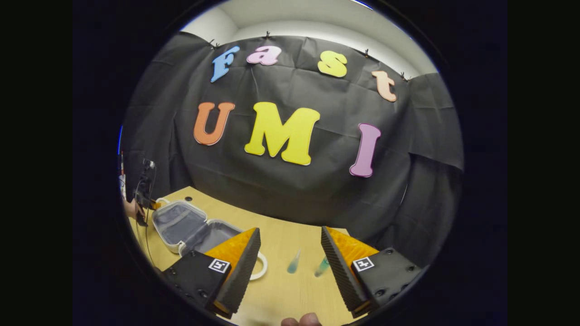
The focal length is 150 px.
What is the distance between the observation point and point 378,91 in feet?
2.230

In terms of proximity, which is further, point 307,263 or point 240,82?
point 240,82

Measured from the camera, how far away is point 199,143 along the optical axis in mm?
871

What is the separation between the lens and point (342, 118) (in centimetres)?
74.0

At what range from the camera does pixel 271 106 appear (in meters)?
0.763

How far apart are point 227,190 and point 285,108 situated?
0.674 meters

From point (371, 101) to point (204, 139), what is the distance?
3.637 feet

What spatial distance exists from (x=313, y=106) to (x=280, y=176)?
19.41 inches

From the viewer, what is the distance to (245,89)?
2.479 ft

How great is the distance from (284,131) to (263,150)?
0.171m

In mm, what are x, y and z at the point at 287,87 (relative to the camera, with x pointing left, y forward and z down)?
(1, 721, -594)

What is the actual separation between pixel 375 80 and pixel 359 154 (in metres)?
0.615

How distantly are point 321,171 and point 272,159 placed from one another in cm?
28.5

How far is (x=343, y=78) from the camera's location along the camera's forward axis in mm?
676

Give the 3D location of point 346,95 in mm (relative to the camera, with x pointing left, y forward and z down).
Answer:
(-345, 704, -542)

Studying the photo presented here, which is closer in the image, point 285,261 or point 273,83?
point 285,261

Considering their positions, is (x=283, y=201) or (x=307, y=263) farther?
(x=283, y=201)

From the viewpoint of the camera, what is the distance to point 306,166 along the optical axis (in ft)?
2.665

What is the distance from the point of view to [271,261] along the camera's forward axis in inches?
19.62

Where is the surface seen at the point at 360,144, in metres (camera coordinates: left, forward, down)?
(-0.409, 0.754, -0.211)

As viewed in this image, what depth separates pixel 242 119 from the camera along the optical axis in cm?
80.3
